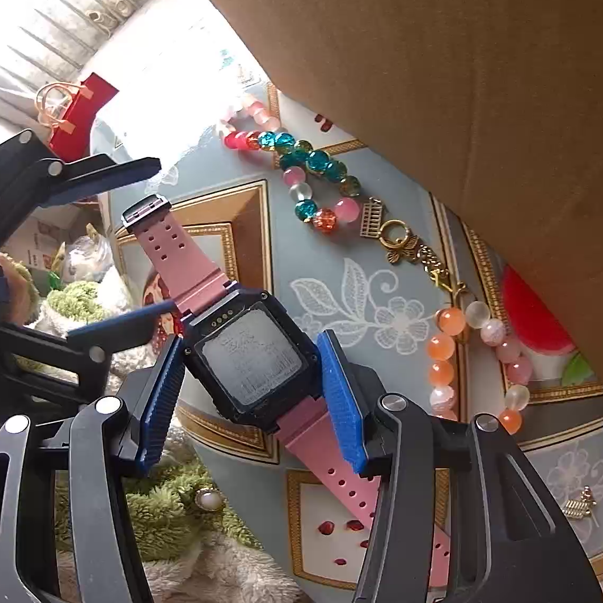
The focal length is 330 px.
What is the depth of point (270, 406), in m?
0.10
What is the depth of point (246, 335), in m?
0.11
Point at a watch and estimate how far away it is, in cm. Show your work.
Location: (256, 363)
Edge pixels: (210, 394), (300, 330)
Size in pixels = sqrt((300 - 210)^2 + (394 - 330)^2) = 110 px
Actual size ≈ 3.9 cm
Depth = focal length * actual size / size in pixels = 330 * 3.9 / 110 = 11.7 cm
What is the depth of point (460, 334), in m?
0.09
